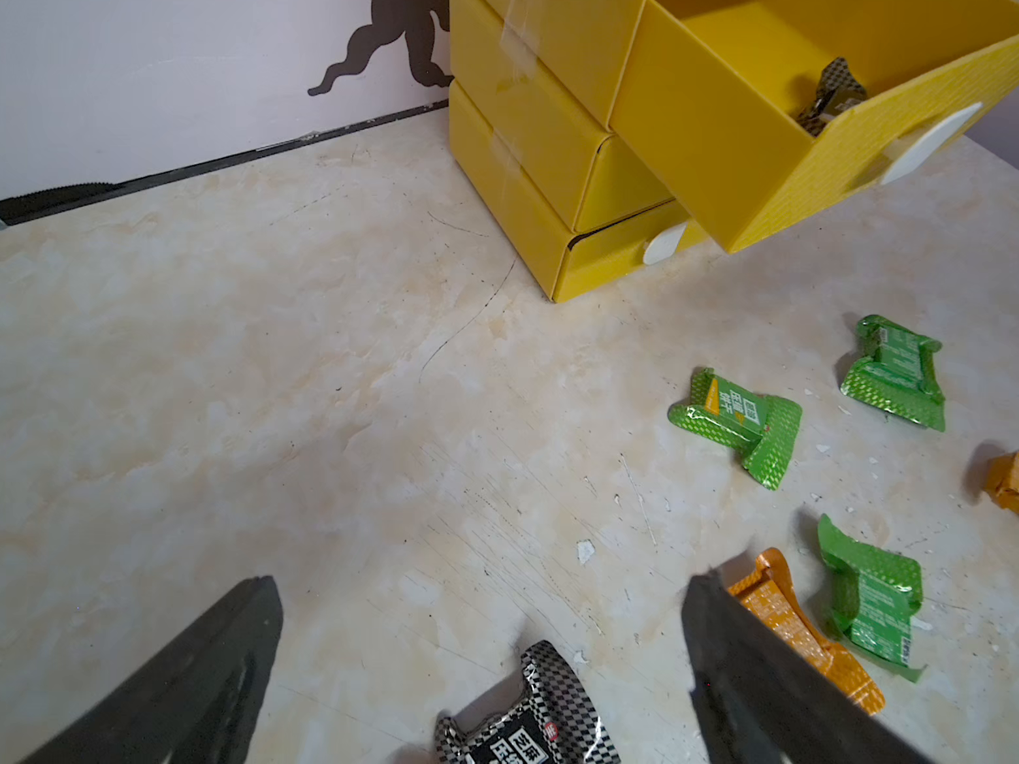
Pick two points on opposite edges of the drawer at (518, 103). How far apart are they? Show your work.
Real size: about 19.8 cm
Edge pixels: (451, 33), (625, 216)
Apparent size = sqrt((625 - 451)^2 + (216 - 33)^2) = 253 px
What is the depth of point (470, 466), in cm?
30.3
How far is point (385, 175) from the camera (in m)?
0.439
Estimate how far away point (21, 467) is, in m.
0.287
